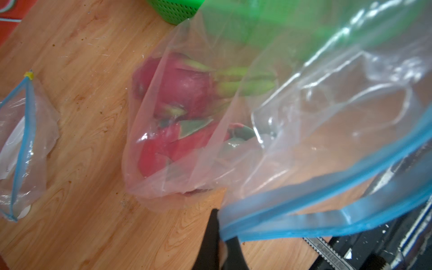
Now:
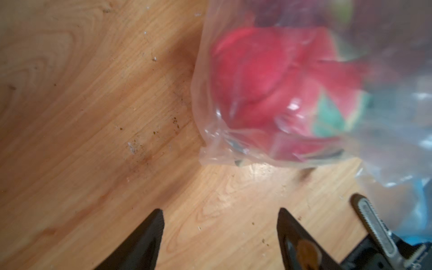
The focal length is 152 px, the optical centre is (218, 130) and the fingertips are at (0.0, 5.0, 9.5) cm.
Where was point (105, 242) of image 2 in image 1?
[113, 268]
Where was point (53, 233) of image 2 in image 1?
[88, 263]
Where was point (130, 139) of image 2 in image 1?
[121, 199]
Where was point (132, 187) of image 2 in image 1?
[125, 229]
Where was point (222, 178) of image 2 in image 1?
[177, 216]
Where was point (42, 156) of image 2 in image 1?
[82, 216]
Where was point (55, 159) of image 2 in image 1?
[88, 217]
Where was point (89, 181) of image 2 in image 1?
[103, 228]
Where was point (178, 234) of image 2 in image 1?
[155, 261]
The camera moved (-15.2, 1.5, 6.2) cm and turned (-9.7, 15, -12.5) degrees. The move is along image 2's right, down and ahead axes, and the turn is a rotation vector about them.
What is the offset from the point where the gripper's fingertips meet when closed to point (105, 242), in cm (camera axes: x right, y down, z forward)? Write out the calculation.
In image 1: (113, 268)
Lens distortion: small
Corrected for the turn = (113, 268) rotated by (9.7, -15, 12.5) degrees = (29, 224)
Disparity in x = 29 - 105 = -76 px
Pixels from centre = 29 - 218 = -189 px
Depth = (focal length * move right - pixels from centre * move ahead) / disparity = (152 * (-15.2) - (-189) * 6.2) / (-76) = (-2310.4 - (-1171.8)) / (-76) = -1138.6 / (-76) = 15.0 cm
Right of the camera ~ -11.3 cm
Down from the camera ~ 10.4 cm
From the fingertips = (right, down, depth) - fingertips = (-11.3, 10.4, 15.0) - (0.0, 5.0, 9.5) = (-11.3, 5.4, 5.5) cm
Between the fingers? no
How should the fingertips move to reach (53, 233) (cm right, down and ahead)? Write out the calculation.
In image 1: (88, 263)
Lens distortion: small
Corrected for the turn = (88, 263) rotated by (9.7, -15, 12.5) degrees = (-9, 218)
Disparity in x = -9 - 53 = -62 px
Pixels from centre = -9 - 218 = -227 px
Depth = (focal length * move right - pixels from centre * move ahead) / disparity = (152 * (-15.2) - (-227) * 6.2) / (-62) = (-2310.4 - (-1407.4)) / (-62) = -903 / (-62) = 14.6 cm
Right of the camera ~ -16.0 cm
Down from the camera ~ 9.3 cm
From the fingertips = (right, down, depth) - fingertips = (-16.0, 9.3, 14.6) - (0.0, 5.0, 9.5) = (-16.0, 4.3, 5.1) cm
Between the fingers? no
